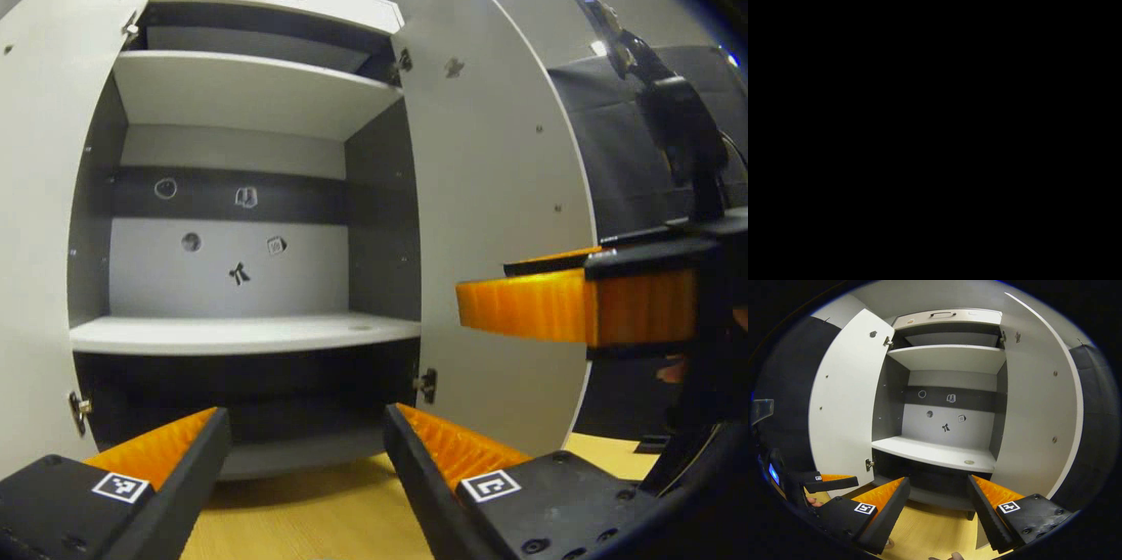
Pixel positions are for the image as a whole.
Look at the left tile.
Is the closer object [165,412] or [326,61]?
[165,412]

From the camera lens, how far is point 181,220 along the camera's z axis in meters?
0.54

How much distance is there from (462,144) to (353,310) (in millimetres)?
450

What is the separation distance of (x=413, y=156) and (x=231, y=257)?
39.8cm

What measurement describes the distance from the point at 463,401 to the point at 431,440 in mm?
310

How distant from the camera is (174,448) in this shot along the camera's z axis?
9.4cm

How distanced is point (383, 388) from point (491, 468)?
0.49m

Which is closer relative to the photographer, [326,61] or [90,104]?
[90,104]

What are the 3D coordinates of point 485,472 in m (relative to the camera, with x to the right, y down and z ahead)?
(0.042, 0.074, 0.089)

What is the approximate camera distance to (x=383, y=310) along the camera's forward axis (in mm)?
597

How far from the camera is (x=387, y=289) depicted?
582mm

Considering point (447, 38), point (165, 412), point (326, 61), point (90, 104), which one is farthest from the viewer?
point (326, 61)

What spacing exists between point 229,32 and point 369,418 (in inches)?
35.64

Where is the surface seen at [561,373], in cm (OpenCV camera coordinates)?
(19.5, 10.8, 28.3)

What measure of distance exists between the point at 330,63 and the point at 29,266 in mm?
722

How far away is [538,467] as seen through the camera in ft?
0.26

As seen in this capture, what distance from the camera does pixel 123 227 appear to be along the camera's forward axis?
476mm

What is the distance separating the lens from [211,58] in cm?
33.3

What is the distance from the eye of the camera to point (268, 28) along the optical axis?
0.42 meters

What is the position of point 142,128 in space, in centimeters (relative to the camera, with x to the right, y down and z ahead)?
(-45.8, -35.6, 47.7)

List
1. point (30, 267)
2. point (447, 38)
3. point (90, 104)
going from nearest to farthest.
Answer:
point (30, 267) → point (90, 104) → point (447, 38)

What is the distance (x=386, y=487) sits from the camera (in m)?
0.46
